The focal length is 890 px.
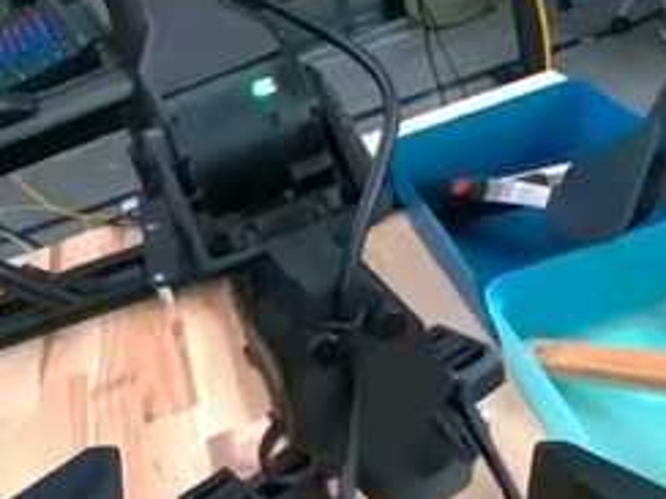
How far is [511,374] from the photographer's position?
0.585 metres

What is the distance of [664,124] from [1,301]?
1.939 ft

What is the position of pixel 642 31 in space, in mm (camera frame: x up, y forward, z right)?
(706, 3058, 1006)

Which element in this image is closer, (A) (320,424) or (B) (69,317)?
(A) (320,424)

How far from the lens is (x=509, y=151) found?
32.00 inches

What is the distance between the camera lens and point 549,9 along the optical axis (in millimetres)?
3331

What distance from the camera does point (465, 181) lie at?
0.707 meters

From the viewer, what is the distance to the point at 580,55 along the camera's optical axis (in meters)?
3.013

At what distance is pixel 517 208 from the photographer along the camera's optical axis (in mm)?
694

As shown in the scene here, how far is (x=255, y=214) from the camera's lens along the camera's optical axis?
14.54 inches

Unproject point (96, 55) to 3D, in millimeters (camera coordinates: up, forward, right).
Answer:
(268, 1232, -330)

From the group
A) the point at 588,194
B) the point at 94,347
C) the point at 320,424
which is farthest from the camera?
the point at 94,347

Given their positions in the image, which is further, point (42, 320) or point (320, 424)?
point (42, 320)

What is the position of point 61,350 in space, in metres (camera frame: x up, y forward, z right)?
(-0.089, 0.753, -0.238)

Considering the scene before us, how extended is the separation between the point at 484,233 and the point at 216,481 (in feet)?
1.234

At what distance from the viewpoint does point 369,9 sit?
3732 mm

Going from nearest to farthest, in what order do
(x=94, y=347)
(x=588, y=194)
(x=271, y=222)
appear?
(x=271, y=222) → (x=588, y=194) → (x=94, y=347)

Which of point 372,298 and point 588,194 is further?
point 588,194

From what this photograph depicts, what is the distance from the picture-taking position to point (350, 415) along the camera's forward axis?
1.086 ft

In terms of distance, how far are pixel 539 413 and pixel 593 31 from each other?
9.302 ft

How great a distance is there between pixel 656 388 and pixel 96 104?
0.829 meters

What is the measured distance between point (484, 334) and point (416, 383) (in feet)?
0.993

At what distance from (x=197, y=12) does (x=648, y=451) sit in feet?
1.124
